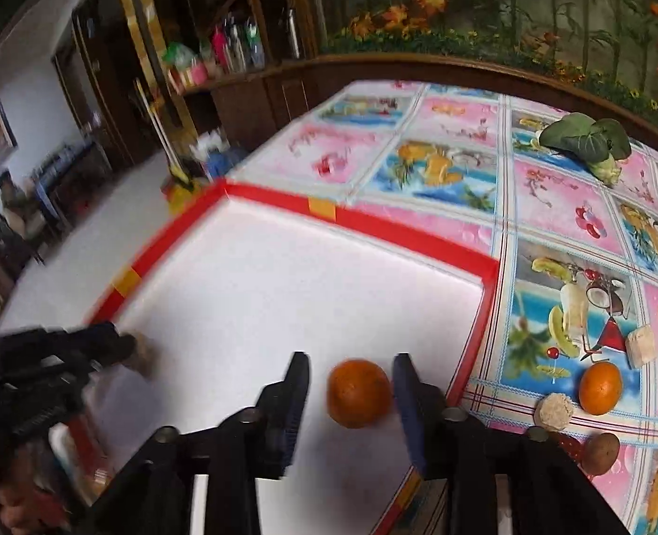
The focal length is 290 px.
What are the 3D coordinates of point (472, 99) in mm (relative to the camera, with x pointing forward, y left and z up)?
(371, -227, 279)

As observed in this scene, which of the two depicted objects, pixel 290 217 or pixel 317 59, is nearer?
pixel 290 217

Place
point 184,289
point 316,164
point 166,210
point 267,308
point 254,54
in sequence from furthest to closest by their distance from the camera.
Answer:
point 166,210, point 254,54, point 316,164, point 184,289, point 267,308

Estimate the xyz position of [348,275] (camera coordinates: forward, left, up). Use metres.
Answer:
(0.196, -0.013, -0.005)

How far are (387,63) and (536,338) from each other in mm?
1230

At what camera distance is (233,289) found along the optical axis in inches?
8.09

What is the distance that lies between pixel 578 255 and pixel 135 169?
12.423 ft

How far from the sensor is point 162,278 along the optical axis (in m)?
0.231

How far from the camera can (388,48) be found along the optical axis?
950mm

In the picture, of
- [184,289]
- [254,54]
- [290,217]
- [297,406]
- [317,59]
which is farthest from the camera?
[254,54]

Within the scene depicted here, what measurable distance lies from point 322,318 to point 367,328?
0.029m

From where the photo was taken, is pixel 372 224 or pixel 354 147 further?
pixel 354 147

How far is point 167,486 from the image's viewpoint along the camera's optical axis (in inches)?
1.63

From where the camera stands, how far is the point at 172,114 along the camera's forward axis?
1663 mm

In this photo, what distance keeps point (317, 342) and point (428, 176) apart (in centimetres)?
20.2

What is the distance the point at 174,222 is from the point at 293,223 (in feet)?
0.379

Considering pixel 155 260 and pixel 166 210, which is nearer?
pixel 155 260

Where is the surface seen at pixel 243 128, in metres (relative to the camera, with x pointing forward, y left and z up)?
(1.419, 0.477, 0.771)

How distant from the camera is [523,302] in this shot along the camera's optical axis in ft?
0.536

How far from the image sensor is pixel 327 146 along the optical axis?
340 mm

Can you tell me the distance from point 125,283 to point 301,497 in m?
0.219

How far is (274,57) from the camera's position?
117.4 cm

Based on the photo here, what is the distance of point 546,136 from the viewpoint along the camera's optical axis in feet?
0.901
